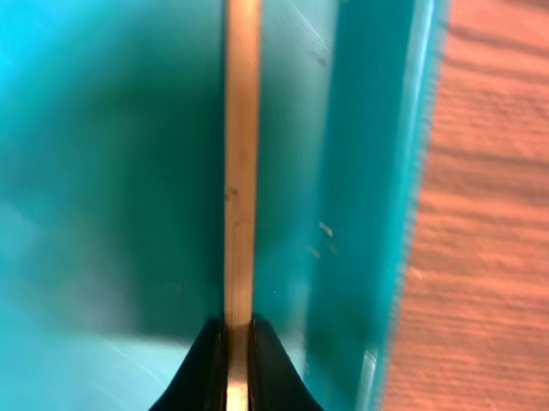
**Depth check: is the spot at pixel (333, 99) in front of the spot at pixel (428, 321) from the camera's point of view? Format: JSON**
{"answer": true}

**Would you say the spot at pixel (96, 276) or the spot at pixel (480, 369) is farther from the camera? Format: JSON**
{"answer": "spot at pixel (480, 369)"}

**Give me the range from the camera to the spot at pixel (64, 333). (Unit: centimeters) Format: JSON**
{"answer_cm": 9.3}

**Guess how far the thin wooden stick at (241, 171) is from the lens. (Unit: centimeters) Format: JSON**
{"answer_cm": 8.7}

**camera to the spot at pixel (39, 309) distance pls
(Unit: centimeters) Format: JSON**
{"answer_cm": 9.1}

